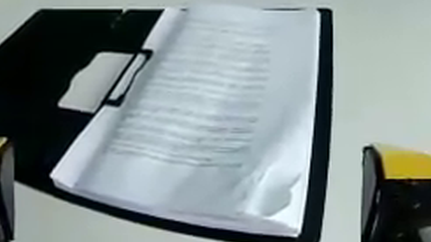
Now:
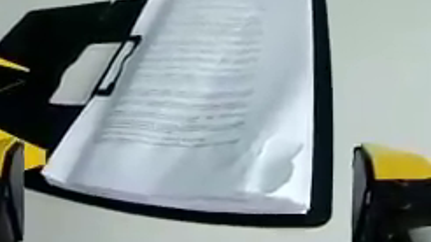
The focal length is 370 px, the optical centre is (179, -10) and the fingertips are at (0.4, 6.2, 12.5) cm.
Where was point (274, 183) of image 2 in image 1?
[272, 208]
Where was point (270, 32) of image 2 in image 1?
[277, 61]
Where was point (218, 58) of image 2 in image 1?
[226, 82]
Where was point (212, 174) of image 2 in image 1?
[215, 194]
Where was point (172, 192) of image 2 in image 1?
[176, 206]
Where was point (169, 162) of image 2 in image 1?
[174, 178]
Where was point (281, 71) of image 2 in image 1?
[285, 101]
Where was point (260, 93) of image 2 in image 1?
[264, 121]
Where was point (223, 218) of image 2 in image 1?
[223, 235]
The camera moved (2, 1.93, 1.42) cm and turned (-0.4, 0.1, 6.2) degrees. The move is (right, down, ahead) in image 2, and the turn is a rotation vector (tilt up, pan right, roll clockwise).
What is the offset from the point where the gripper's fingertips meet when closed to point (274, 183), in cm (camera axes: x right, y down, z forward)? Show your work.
Match in image 1: (272, 208)
Lens distortion: too large to triangulate
Depth ≈ 21.0 cm
Right of the camera ≈ 6.1 cm
Down from the camera ≈ 12.4 cm
From the fingertips = (right, down, depth) − fingertips = (6.1, 12.4, 21.0) − (0.4, 6.2, 12.5) = (5.7, 6.2, 8.5) cm
Between the fingers? no
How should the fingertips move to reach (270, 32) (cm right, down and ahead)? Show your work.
Match in image 1: (277, 61)
Lens distortion: too large to triangulate
Depth ≈ 36.3 cm
Right of the camera ≈ 9.2 cm
Down from the camera ≈ 4.2 cm
From the fingertips = (right, down, depth) − fingertips = (9.2, 4.2, 36.3) − (0.4, 6.2, 12.5) = (8.8, -2.0, 23.8) cm
Between the fingers? no
